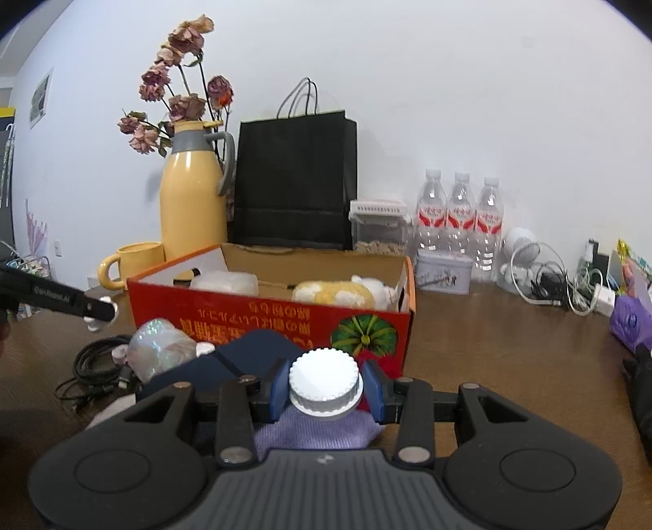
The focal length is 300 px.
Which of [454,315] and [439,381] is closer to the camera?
[439,381]

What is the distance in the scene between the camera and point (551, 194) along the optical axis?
50.5 centimetres

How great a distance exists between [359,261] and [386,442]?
1.024ft

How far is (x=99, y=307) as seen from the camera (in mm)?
186

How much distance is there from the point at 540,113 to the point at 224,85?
67.9cm

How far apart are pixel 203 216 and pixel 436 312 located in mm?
436

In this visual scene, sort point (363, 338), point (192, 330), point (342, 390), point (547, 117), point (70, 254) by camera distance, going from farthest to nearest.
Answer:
point (70, 254), point (547, 117), point (192, 330), point (363, 338), point (342, 390)

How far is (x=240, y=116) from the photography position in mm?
665

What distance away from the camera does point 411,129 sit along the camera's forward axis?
567 mm

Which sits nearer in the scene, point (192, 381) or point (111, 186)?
point (192, 381)

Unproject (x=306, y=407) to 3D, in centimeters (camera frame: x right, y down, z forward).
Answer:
(-0.9, 5.0, 12.7)

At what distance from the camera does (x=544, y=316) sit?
411 mm

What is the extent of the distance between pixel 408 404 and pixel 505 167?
2.130 ft

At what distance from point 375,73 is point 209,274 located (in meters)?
0.560

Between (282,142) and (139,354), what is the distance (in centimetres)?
50.6

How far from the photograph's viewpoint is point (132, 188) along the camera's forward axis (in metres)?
0.853

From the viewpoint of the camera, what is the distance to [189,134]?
0.475m

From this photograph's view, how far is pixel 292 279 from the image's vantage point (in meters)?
0.502

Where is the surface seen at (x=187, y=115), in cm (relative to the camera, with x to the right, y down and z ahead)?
(-28.8, -36.9, 50.2)

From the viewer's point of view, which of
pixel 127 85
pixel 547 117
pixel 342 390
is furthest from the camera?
pixel 127 85

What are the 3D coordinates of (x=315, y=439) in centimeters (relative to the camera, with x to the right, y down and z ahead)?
(-0.7, 9.7, 18.6)

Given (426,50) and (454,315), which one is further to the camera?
(426,50)

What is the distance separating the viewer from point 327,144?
0.522 m
